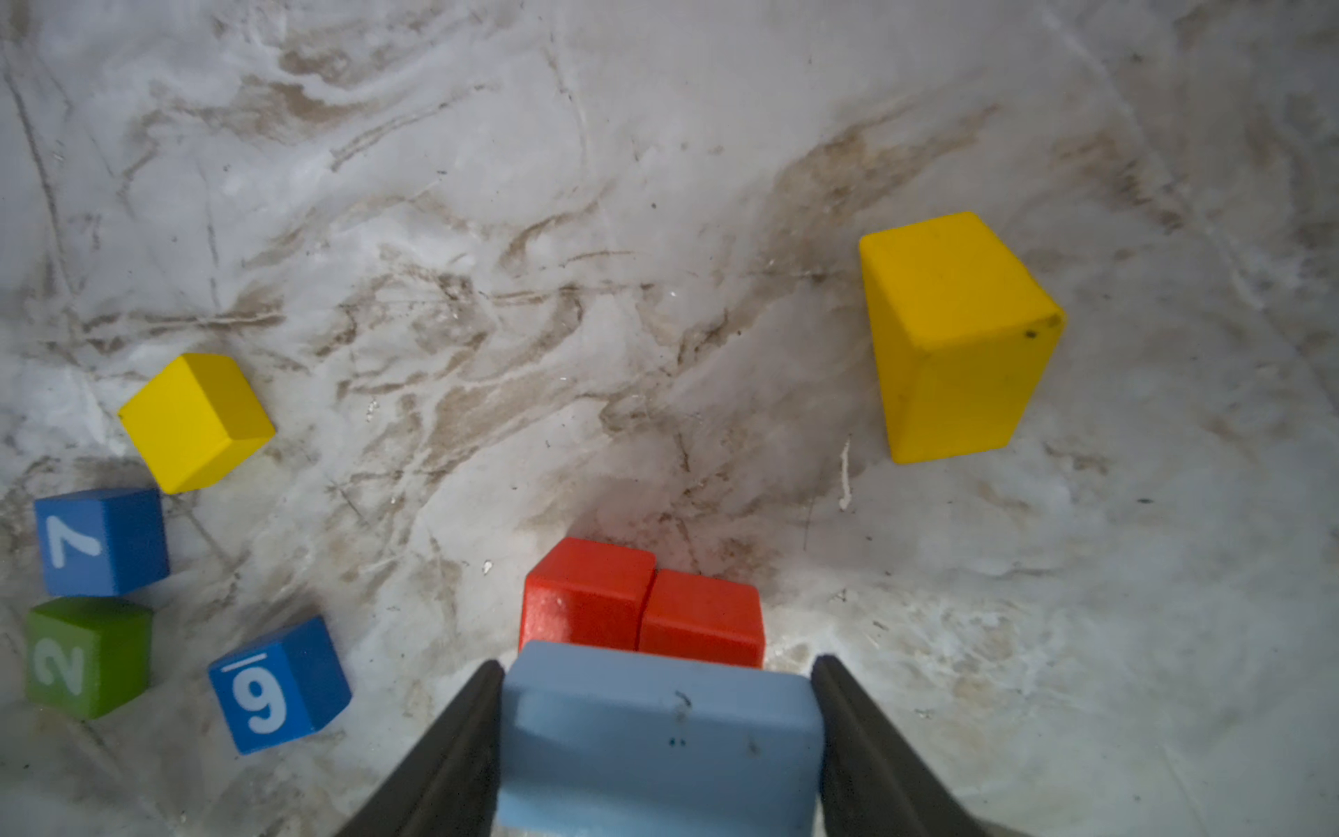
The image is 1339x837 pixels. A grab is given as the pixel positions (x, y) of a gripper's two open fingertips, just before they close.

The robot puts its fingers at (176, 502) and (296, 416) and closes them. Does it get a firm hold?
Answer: Yes

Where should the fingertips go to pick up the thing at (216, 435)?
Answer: [[160, 322], [247, 535]]

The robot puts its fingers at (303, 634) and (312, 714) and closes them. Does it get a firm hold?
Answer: No

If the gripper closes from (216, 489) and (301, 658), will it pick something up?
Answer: No

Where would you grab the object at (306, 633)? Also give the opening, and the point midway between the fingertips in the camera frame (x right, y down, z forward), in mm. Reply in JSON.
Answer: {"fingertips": [[260, 571], [345, 770]], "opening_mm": 69, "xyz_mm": [-119, 80, 156]}

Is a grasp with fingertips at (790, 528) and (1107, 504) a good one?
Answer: No

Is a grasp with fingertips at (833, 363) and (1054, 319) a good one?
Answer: Yes

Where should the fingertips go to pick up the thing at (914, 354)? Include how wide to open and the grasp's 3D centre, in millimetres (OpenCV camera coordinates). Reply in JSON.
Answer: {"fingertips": [[801, 377], [1091, 298]], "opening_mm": 69, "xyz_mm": [70, -18, 118]}

